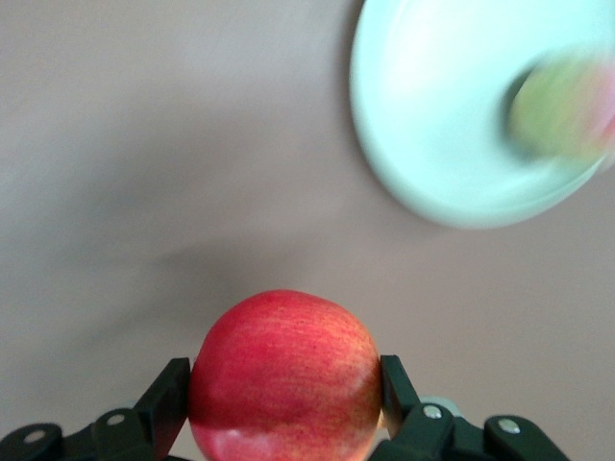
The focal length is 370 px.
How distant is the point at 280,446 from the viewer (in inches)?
4.66

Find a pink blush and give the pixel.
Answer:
[604,104]

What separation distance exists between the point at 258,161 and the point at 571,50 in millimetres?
243

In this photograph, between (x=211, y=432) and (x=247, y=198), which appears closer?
(x=211, y=432)

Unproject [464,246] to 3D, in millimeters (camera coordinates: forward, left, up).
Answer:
(320, -134, -12)

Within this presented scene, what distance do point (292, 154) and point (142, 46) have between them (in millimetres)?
118

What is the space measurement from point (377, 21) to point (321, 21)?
3.6 cm

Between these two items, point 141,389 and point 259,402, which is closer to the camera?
point 259,402

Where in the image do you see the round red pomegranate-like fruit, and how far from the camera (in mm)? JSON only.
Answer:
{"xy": [285, 373], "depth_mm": 125}

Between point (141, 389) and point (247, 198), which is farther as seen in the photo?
point (141, 389)

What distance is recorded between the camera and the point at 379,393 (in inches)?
5.50

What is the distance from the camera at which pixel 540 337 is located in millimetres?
372

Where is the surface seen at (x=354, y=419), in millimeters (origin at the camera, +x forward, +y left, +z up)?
(126, -15, -64)

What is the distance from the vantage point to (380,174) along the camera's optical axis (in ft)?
0.927

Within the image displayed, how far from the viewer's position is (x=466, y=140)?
0.929 ft

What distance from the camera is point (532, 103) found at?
0.253 m

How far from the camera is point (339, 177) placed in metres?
0.283

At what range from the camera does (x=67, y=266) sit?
0.916ft

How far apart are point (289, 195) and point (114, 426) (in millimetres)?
201
